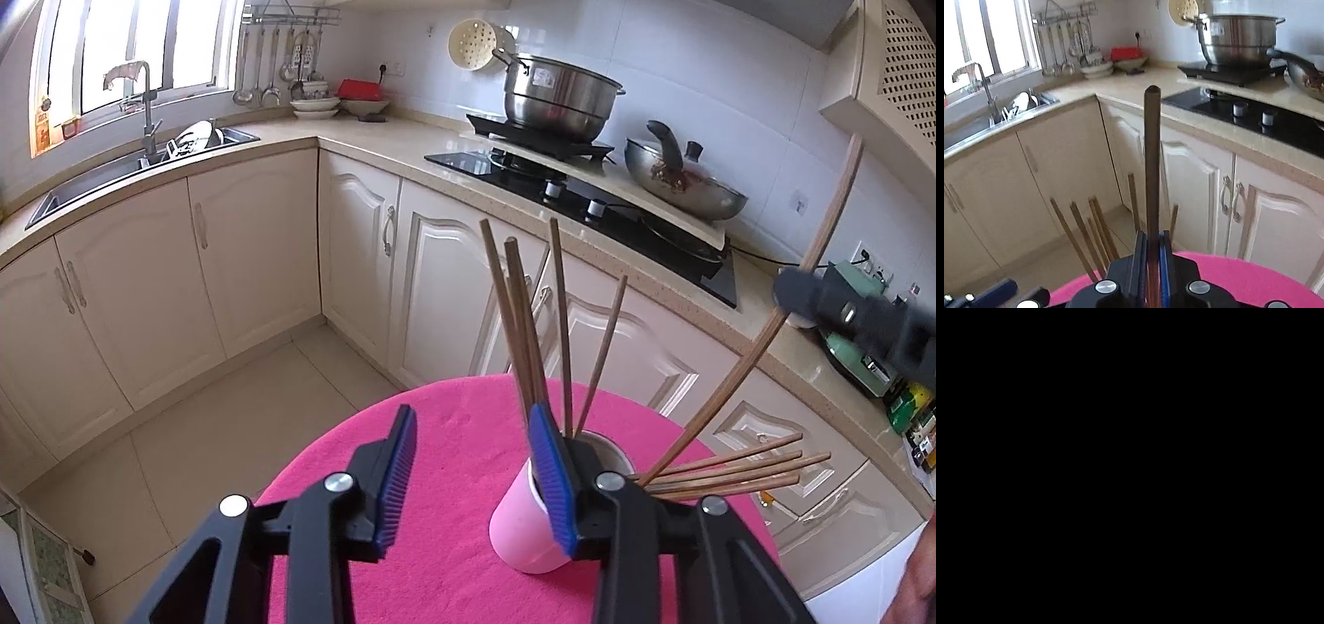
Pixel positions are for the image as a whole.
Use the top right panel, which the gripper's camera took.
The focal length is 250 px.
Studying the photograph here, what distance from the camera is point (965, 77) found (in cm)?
138.4

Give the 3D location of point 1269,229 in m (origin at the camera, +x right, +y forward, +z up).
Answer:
(0.365, 0.590, -0.201)

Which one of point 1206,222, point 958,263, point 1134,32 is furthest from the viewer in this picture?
point 1134,32

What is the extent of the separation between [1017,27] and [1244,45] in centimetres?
149.4

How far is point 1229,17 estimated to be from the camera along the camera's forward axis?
65.5cm

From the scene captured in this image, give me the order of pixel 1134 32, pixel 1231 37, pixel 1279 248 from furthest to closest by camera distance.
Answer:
pixel 1134 32, pixel 1231 37, pixel 1279 248

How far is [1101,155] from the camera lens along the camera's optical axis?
1366 mm

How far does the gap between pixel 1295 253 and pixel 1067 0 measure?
1.850m

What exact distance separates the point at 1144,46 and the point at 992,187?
1.352 metres

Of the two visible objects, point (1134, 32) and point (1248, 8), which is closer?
point (1248, 8)

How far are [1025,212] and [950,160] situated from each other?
48.2cm

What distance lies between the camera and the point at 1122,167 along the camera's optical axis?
1334 millimetres

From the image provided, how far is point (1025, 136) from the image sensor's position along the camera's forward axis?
109.4 cm

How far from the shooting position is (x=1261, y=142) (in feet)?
1.827

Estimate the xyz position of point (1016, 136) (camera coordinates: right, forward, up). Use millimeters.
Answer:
(-537, 1069, 85)

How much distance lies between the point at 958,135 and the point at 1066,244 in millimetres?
963

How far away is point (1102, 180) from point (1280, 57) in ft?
3.881

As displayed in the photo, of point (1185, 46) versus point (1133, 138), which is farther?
point (1185, 46)

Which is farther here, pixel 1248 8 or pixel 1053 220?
pixel 1053 220

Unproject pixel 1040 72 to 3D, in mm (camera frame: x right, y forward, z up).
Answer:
(-631, 1556, 552)

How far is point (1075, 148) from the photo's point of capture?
1.262 metres

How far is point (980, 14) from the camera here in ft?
4.202

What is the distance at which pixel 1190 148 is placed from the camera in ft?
2.540
